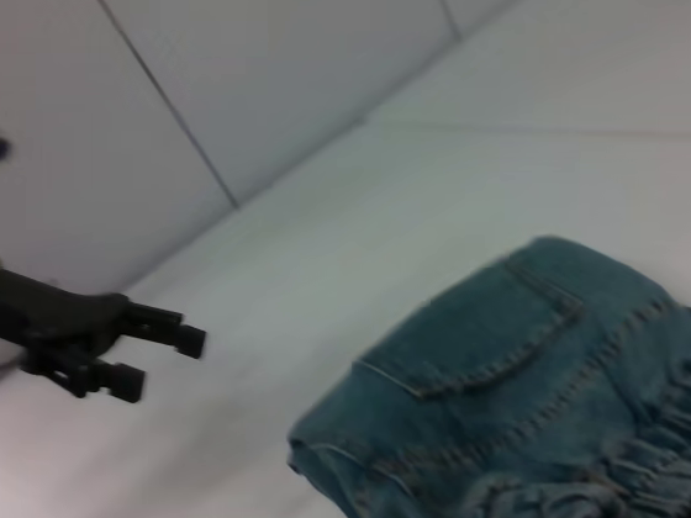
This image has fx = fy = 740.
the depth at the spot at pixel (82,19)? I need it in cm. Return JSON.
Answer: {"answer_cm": 79.7}
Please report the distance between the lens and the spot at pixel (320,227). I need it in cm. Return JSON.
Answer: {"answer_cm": 75.4}
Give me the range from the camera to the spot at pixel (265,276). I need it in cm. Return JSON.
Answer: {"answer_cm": 72.2}
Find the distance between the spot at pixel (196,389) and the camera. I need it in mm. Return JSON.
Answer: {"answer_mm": 603}
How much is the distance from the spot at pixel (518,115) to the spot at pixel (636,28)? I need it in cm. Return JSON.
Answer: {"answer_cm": 15.0}
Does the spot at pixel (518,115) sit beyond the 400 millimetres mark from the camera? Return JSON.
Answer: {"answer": true}
